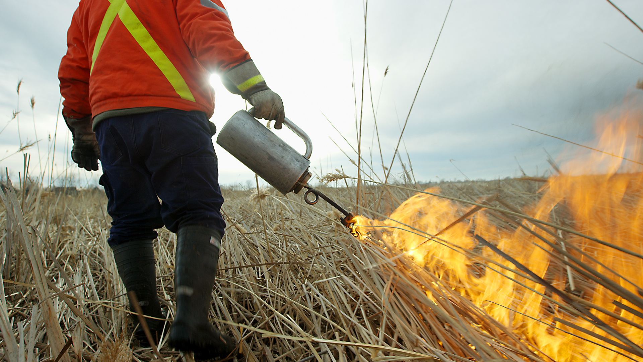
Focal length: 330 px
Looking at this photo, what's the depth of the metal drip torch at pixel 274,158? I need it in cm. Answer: Looks like 116.1 cm.
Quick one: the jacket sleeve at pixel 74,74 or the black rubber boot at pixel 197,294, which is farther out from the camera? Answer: The jacket sleeve.
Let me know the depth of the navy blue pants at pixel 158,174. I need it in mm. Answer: That's 961 mm.
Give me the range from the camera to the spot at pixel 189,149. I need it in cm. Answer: Looks like 96.3 cm.
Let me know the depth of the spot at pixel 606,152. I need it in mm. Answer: The camera is 891 mm from the spot at pixel 606,152.
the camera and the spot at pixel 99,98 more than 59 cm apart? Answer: Yes.
